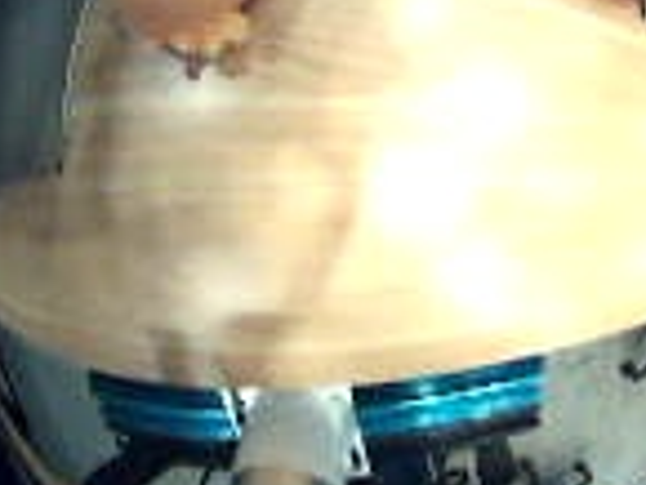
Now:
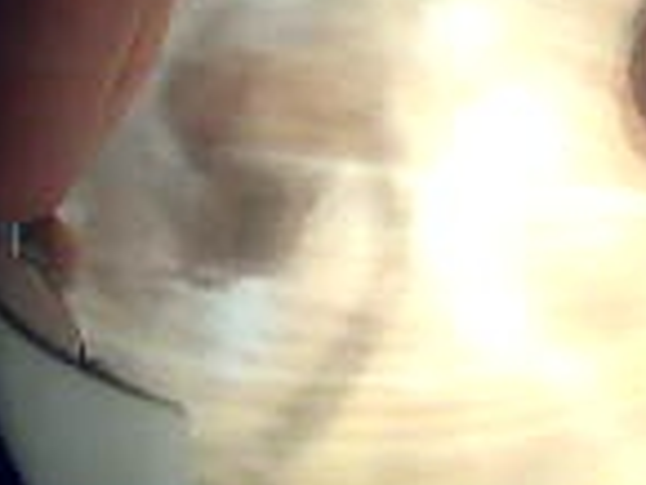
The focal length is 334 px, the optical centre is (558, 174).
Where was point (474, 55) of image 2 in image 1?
out of view
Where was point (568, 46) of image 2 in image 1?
out of view
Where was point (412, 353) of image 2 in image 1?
[427, 88]
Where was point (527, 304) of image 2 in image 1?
[505, 65]
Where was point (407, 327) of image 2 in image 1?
[425, 67]
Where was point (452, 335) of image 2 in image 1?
[455, 78]
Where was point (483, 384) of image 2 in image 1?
[475, 122]
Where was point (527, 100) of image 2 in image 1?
out of view
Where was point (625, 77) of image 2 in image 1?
out of view
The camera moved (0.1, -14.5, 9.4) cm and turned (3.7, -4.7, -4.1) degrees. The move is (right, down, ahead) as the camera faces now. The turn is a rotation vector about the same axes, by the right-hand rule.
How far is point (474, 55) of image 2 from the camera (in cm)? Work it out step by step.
In image 1: out of view, so can't triangulate
Estimated depth: about 15.9 cm
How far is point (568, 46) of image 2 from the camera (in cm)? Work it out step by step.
In image 1: out of view, so can't triangulate
Estimated depth: about 18.3 cm
